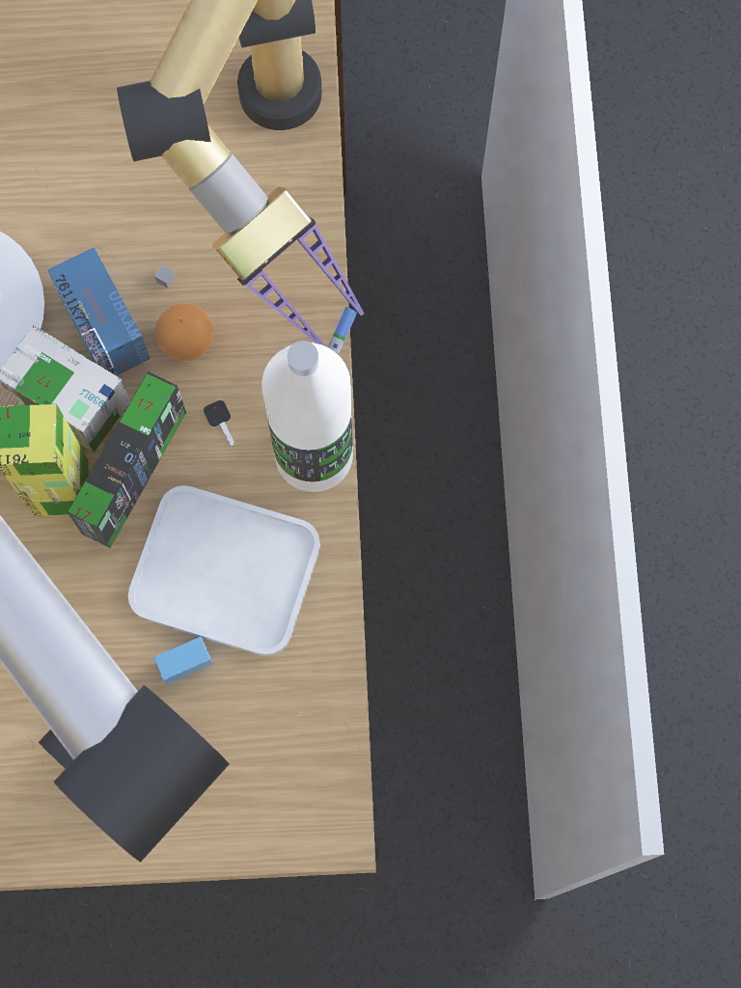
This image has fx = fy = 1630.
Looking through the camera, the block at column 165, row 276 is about 1.88 meters away.
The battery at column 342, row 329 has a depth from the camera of 1.77 meters.
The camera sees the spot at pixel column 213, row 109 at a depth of 1.96 meters.
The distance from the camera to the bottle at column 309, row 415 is 1.60 meters.
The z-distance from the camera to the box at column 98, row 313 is 1.81 meters.
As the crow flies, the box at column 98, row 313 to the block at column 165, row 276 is 0.11 meters.
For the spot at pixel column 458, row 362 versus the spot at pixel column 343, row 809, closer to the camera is the spot at pixel column 343, row 809.
